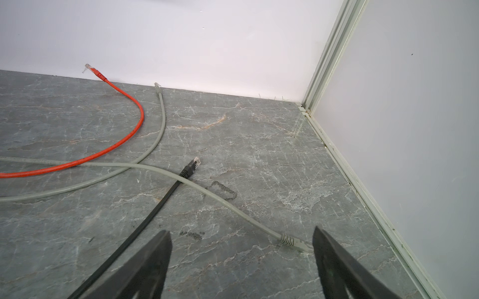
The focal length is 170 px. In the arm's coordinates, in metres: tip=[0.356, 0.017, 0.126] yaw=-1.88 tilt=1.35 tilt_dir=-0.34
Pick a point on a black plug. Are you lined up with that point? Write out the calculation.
Black plug: pixel (191, 167)
Going straight down, the gripper lands at: (224, 292)
Gap right in the image ≈ -0.060 m
Gap up in the image ≈ 0.132 m
Image right, in the arm's axes = (cos(yaw), sin(yaw)) = (cos(-1.88), sin(-1.88)) = (-0.304, -0.953)
Image up, in the arm's axes = (-sin(yaw), cos(yaw)) = (0.953, -0.304)
Move = gap right · image right + gap up · image up = -0.060 · (-0.304, -0.953) + 0.132 · (0.953, -0.304) = (0.144, 0.017) m
Target = tip + move = (0.356, 0.017) + (0.144, 0.017) = (0.500, 0.034) m
Length of the move = √(0.144² + 0.017²) = 0.145 m
Lined up (within 0.02 m)? 0.145 ≥ 0.02, so no
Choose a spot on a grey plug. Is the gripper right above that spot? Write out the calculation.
Grey plug: pixel (291, 240)
Going straight down, the gripper lands at: (224, 292)
Gap right in the image ≈ 0.078 m
Gap up in the image ≈ 0.046 m
Image right, in the arm's axes = (cos(yaw), sin(yaw)) = (cos(-1.88), sin(-1.88)) = (-0.304, -0.953)
Image up, in the arm's axes = (-sin(yaw), cos(yaw)) = (0.953, -0.304)
Move = gap right · image right + gap up · image up = 0.078 · (-0.304, -0.953) + 0.046 · (0.953, -0.304) = (0.020, -0.088) m
Target = tip + move = (0.356, 0.017) + (0.020, -0.088) = (0.376, -0.071) m
Length of the move = √(0.020² + (-0.088)²) = 0.090 m
Lined up (within 0.02 m)? 0.090 ≥ 0.02, so no
